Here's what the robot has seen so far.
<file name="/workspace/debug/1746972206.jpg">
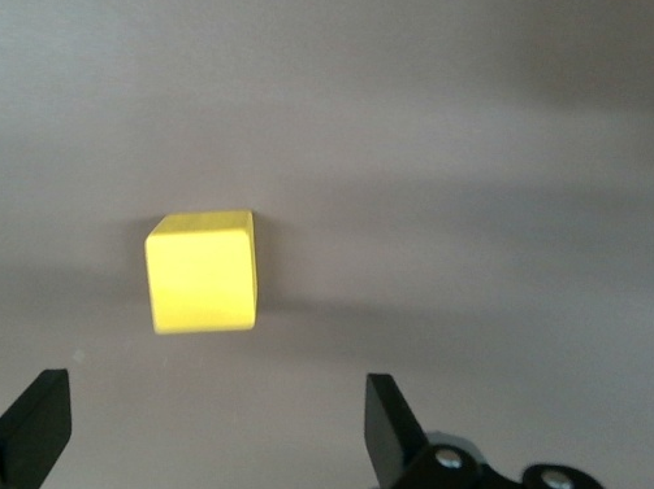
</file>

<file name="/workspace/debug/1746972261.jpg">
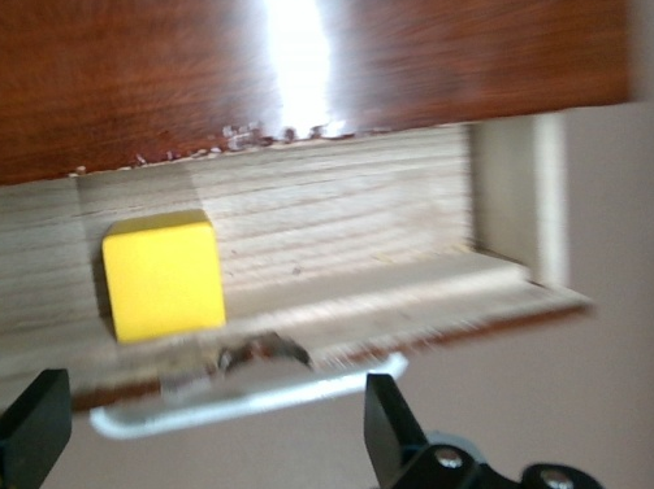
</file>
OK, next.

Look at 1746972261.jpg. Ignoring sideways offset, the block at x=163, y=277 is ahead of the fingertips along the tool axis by 2.9 inches.
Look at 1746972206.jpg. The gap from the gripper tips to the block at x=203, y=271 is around 3.2 inches.
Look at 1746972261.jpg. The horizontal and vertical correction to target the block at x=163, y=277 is 1.2 inches to the left and 0.7 inches up.
